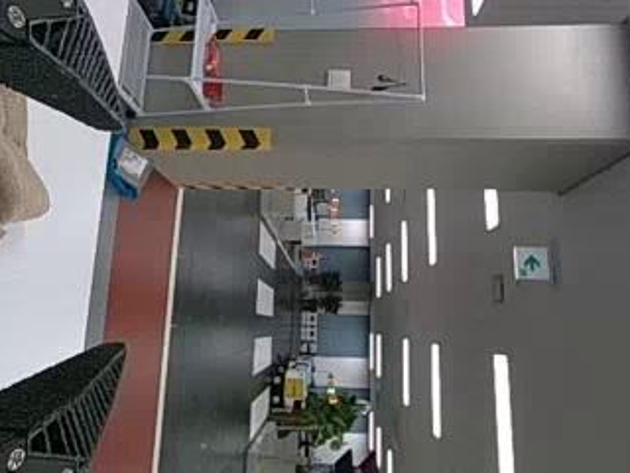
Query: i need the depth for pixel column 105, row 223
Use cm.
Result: 212.2 cm
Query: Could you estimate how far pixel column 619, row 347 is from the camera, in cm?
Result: 235.9 cm
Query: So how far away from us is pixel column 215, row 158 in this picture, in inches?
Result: 97.1 in
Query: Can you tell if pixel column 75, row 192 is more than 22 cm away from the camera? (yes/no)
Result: Yes
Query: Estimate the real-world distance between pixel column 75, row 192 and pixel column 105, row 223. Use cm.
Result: 174.9 cm
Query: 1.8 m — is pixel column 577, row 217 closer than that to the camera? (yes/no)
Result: No
